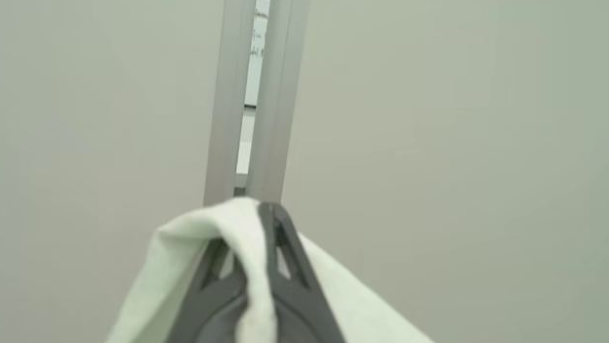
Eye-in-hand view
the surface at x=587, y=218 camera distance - 70.0 centimetres.
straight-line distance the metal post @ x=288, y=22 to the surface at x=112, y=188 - 23.5 centimetres.
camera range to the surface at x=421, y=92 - 55.9 centimetres.
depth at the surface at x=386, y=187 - 55.4 centimetres.
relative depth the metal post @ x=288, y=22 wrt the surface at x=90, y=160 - 7.0 centimetres.
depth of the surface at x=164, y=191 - 44.4 centimetres.
